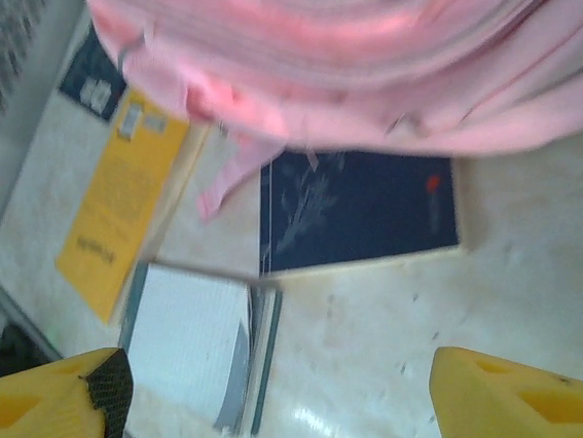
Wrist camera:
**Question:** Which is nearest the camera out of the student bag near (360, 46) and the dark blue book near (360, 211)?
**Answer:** That's the student bag.

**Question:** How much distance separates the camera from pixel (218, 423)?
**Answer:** The depth is 25.0 cm.

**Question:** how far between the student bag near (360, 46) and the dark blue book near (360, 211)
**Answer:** Close to 9.5 cm.

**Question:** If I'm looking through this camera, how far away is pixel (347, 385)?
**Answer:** Depth: 22.6 cm.

